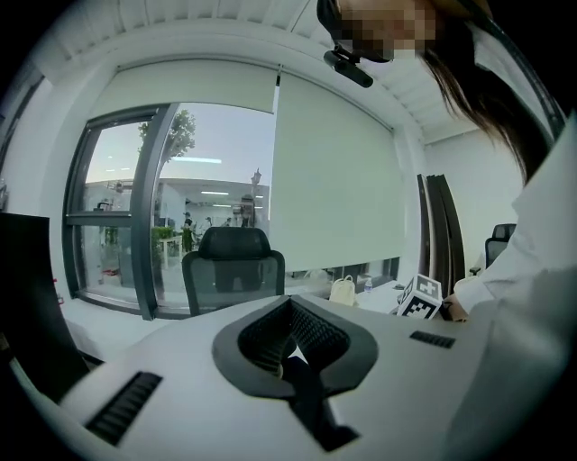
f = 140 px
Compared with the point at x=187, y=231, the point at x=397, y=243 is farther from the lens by 0.63 m.
